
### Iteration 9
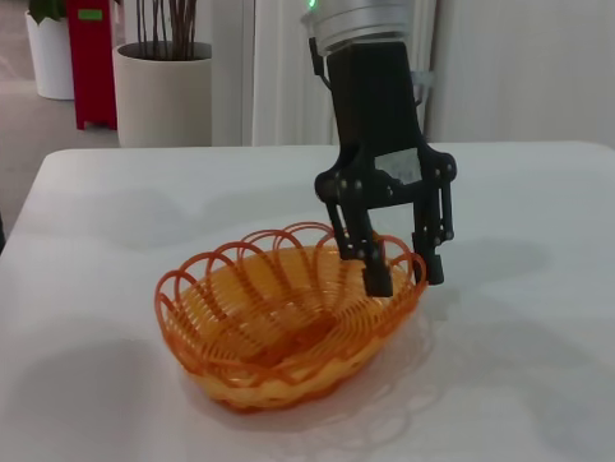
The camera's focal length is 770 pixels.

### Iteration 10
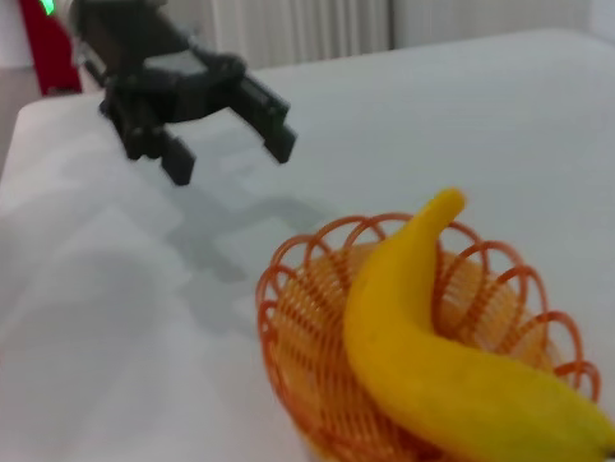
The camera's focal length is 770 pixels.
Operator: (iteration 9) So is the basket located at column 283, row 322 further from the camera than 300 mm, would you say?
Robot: Yes
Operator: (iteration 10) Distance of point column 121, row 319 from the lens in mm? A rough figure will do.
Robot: 417
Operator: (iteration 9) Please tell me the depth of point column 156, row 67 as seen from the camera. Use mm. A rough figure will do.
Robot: 2328
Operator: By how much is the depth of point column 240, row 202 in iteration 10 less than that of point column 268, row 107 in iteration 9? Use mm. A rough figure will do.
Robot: 1302
